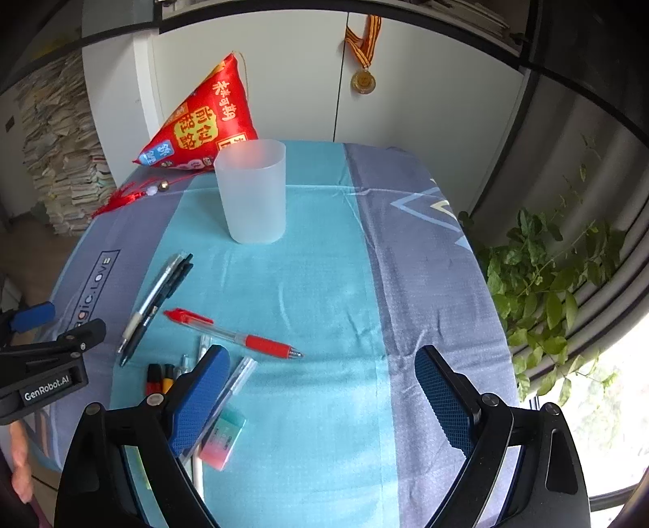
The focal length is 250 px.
<question>How far back from the lens is the counter seen at (426,251), in cm?</question>
<answer>28.5 cm.</answer>
<question>Range to the cup seen at (251,191), in cm?</question>
<answer>Looks like 21.1 cm.</answer>
<question>distance camera the surface at (518,344)
Use cm.</question>
<answer>42.7 cm, roughly.</answer>
<question>Can you tell how far the eraser seen at (222,441) is from the camera, in cm?</question>
<answer>The camera is 14.4 cm from the eraser seen at (222,441).</answer>
<question>How far away from the viewer does the pyramid cushion seen at (198,122) sit, in cm?</question>
<answer>The depth is 26.8 cm.</answer>
<question>Guess how far the surface at (218,347) is from the lens. Use cm.</question>
<answer>That's 10.4 cm.</answer>
